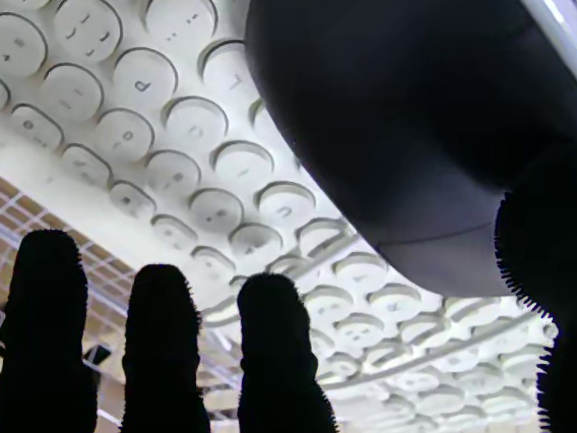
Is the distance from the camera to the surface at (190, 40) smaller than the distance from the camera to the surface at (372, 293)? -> yes
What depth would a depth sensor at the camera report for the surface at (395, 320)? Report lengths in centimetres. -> 21.3 cm
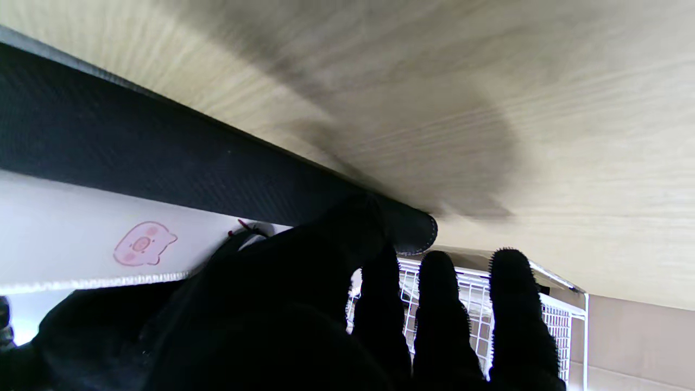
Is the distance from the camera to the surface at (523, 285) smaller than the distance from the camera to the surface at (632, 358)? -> yes
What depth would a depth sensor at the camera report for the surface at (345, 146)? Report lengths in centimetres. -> 11.4 cm
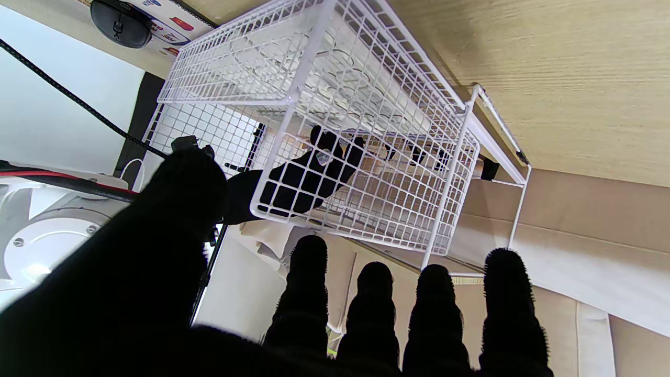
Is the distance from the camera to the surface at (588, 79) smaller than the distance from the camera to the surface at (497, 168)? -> yes
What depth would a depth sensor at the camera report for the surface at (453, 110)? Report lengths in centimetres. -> 27.6 cm
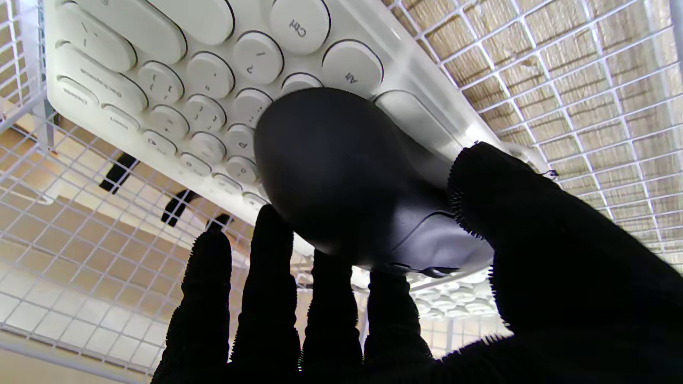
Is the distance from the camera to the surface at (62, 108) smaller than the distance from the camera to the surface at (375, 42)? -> no
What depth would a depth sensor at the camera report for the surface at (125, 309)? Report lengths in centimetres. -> 31.7 cm
